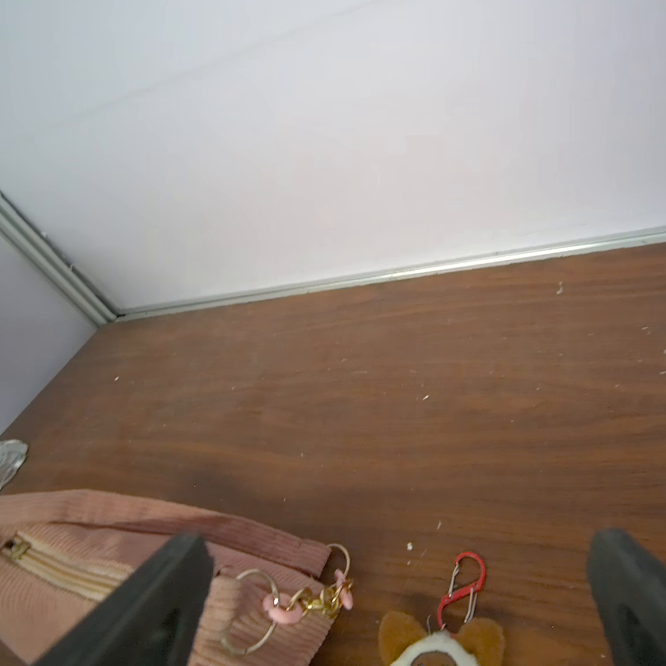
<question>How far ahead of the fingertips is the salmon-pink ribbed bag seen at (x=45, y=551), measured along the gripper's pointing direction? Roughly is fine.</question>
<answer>around 0.12 m</answer>
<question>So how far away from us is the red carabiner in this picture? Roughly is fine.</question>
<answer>around 0.28 m</answer>
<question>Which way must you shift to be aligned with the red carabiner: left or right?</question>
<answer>right</answer>
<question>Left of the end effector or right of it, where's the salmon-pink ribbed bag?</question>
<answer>left</answer>
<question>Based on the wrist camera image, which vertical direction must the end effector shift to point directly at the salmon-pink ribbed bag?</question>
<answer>down</answer>
